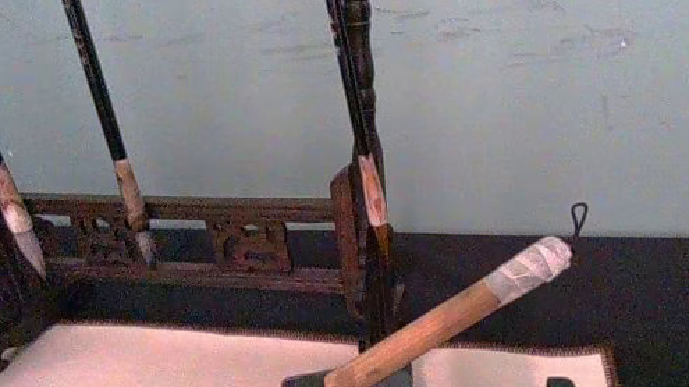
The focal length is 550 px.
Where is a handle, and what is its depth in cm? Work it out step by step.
Location: (544, 261)
Edges: (436, 308), (453, 336)
Apparent size = √((453 − 436)² + (336 − 308)²) = 33 px
Real size ≈ 1.2 cm
Distance = focal length × real size / apparent size = 550 × 1.2 / 33 = 20.0 cm
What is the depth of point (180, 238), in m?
0.44
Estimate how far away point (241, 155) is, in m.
0.48
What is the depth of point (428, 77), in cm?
42.0
